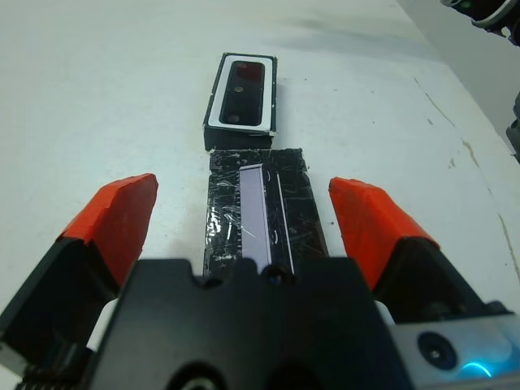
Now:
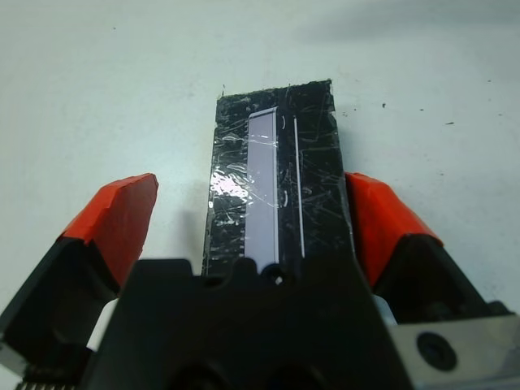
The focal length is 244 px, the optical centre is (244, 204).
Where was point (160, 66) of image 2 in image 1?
[182, 45]
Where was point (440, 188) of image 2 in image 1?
[326, 111]
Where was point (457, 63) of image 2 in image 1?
[343, 72]
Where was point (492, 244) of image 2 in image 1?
[346, 131]
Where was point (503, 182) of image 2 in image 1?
[354, 113]
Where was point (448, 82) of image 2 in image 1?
[337, 78]
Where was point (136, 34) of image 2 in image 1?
[167, 28]
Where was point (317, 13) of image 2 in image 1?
[278, 42]
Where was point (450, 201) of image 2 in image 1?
[329, 116]
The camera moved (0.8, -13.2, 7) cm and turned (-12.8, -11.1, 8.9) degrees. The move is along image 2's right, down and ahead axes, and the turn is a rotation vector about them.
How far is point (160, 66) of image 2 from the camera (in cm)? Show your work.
In image 1: (182, 45)
Lens distortion: small
Corrected for the turn = (182, 45) rotated by (12.8, 11.1, -8.9) degrees = (192, -27)
Parallax in y = -27 - 66 = -93 px
Pixels from centre = -27 - 204 = -231 px
Depth = (focal length × move down - pixels from centre × move ahead) / parallax = (244 × (-13.2) - (-231) × 7) / (-93) = (-3220.8 - (-1617)) / (-93) = -1603.8 / (-93) = 17.2 cm
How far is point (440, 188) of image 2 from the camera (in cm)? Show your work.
In image 1: (326, 111)
Lens distortion: small
Corrected for the turn = (326, 111) rotated by (12.8, 11.1, -8.9) degrees = (374, 9)
Parallax in y = 9 - 188 = -179 px
Pixels from centre = 9 - 204 = -195 px
Depth = (focal length × move down - pixels from centre × move ahead) / parallax = (244 × (-13.2) - (-195) × 7) / (-179) = (-3220.8 - (-1365)) / (-179) = -1855.8 / (-179) = 10.4 cm
